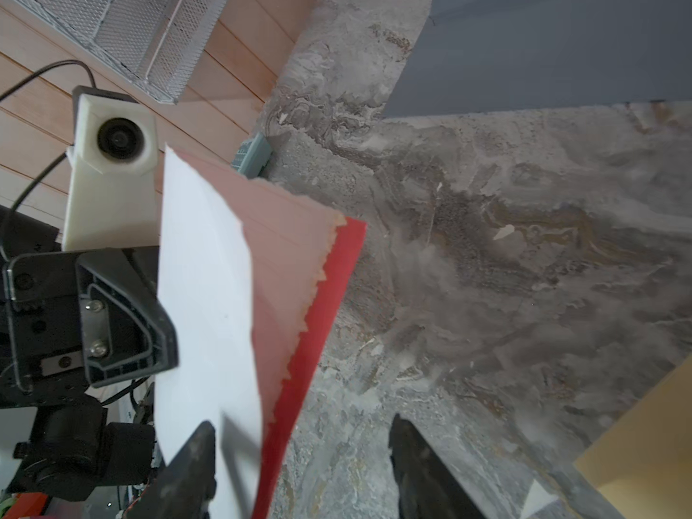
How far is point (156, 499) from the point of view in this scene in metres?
0.062

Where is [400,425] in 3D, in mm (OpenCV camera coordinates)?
(14, 43, 92)

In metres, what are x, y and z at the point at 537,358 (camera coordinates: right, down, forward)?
(0.098, 0.048, 0.181)

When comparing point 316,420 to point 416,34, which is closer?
point 316,420

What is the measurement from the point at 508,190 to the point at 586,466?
142 mm

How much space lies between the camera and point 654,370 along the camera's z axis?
155 mm

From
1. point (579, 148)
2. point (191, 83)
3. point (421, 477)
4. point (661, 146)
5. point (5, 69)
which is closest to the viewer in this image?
point (421, 477)

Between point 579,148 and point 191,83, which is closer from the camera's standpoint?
point 579,148

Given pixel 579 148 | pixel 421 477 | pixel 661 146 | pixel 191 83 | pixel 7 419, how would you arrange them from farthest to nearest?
pixel 191 83
pixel 7 419
pixel 579 148
pixel 661 146
pixel 421 477

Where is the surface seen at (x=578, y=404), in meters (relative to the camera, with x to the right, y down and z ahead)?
(0.107, 0.063, 0.165)

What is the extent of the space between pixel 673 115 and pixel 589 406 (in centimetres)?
14.1

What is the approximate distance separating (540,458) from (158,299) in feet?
0.629

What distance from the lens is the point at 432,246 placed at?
0.797ft

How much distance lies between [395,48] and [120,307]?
0.358 metres

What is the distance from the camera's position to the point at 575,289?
181 mm

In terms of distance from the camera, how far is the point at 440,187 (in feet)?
0.842

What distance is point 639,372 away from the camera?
15.7cm

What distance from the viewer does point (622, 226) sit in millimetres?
179

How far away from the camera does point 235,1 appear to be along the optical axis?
0.539 metres

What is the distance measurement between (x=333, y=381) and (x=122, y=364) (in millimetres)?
157

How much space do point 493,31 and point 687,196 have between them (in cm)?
18.4

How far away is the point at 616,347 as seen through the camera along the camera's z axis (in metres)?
0.165

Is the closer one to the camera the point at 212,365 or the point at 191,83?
the point at 212,365
